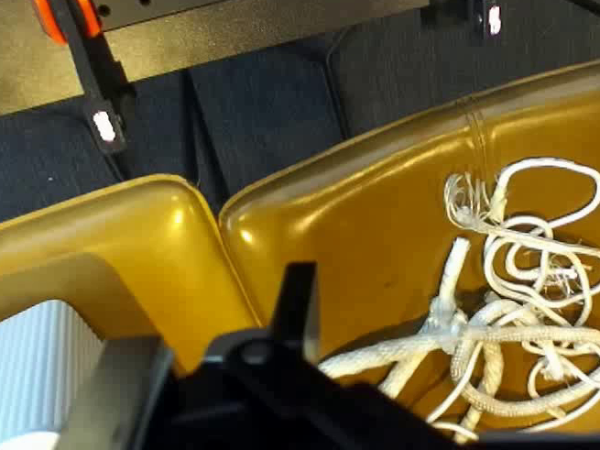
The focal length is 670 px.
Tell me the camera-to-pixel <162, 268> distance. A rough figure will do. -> Roughly 517mm
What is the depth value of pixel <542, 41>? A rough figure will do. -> Roughly 1242mm
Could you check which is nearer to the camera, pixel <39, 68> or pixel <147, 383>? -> Pixel <147, 383>
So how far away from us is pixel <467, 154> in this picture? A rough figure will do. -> Roughly 546mm
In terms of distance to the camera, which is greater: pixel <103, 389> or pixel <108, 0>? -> Pixel <108, 0>
